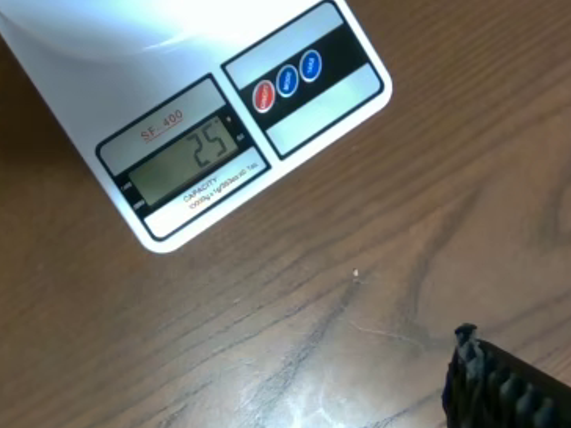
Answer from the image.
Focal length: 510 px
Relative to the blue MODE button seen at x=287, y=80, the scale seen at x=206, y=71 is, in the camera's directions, 40 mm left, 3 mm up and 6 mm back.
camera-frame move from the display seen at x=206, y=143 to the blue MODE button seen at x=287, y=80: 40 mm right, 32 mm up and 5 mm forward
